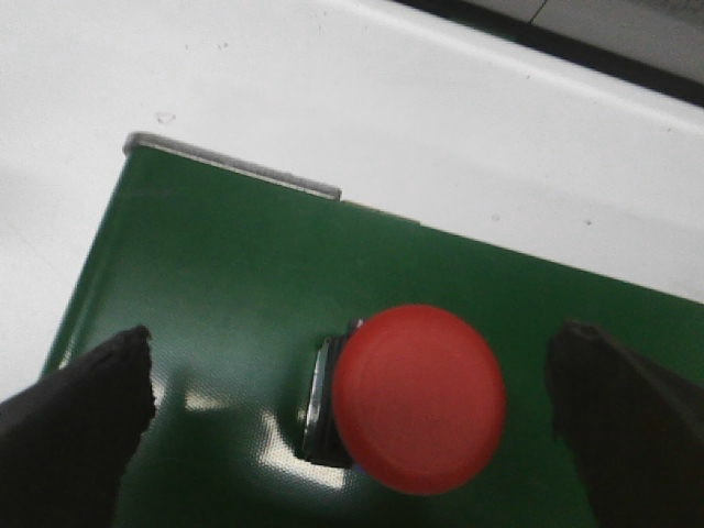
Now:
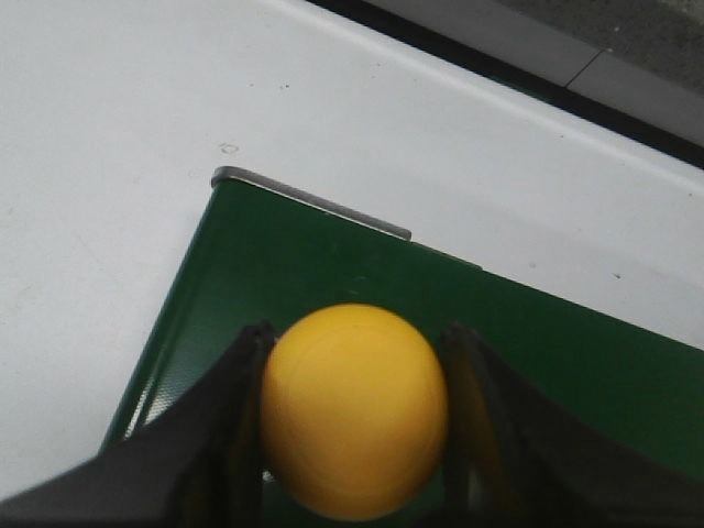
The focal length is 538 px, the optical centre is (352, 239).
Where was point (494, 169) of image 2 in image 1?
[454, 118]
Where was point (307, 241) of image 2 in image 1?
[228, 208]
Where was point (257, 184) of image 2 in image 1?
[169, 149]
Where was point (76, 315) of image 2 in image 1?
[13, 300]
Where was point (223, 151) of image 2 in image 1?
[160, 121]
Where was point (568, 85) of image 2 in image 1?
[532, 20]
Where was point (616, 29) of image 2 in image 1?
out of view
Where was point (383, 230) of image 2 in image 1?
[309, 189]
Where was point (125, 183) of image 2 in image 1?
[57, 160]
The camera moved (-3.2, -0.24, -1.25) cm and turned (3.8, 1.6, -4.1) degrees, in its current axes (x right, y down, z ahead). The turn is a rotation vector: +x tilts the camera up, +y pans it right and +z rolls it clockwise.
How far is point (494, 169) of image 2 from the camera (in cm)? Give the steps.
Same point in image 1: (454, 118)
Lens distortion: small
Corrected for the turn = (454, 118) rotated by (-3.8, -1.6, 4.1) degrees = (444, 162)
Parallax in x = 444 − 494 = -50 px
Pixels from centre = 444 − 352 = 92 px
Depth = (focal length × move right − pixels from centre × move ahead) ÷ parallax = (538 × (-3.2) − 92 × (-1.25)) ÷ (-50) = (-1721.6 − (-115)) ÷ (-50) = -1606.6 ÷ (-50) = 32.1 cm
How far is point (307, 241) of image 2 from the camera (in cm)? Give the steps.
Same point in image 1: (228, 208)
Lens distortion: small
Corrected for the turn = (228, 208) rotated by (-3.8, -1.6, 4.1) degrees = (214, 234)
Parallax in x = 214 − 307 = -93 px
Pixels from centre = 214 − 352 = -138 px
Depth = (focal length × move right − pixels from centre × move ahead) ÷ parallax = (538 × (-3.2) − (-138) × (-1.25)) ÷ (-93) = (-1721.6 − 172.5) ÷ (-93) = -1894.1 ÷ (-93) = 20.4 cm
